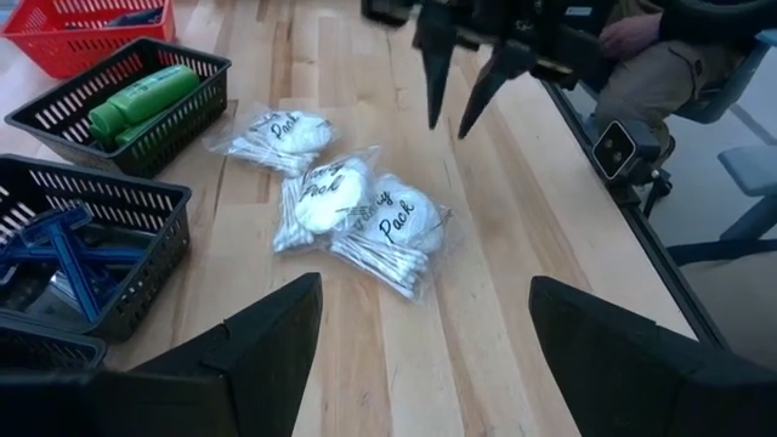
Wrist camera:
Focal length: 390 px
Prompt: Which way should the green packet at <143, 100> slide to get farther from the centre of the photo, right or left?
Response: left

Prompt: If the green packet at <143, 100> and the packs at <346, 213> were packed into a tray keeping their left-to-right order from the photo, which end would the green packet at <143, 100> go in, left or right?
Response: left

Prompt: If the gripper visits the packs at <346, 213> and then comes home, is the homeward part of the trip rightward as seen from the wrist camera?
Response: yes

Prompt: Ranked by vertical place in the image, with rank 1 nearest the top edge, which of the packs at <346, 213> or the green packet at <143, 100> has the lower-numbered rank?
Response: the green packet

